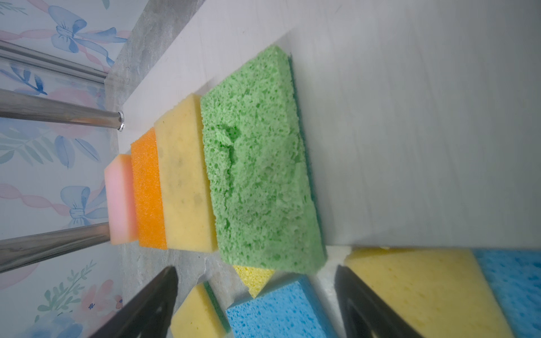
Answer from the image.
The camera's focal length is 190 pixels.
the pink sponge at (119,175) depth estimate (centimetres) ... 23.7
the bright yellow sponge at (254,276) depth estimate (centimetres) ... 20.7
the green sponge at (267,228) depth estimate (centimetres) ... 11.4
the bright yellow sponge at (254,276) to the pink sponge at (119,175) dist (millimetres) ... 200
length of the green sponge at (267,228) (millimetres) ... 119
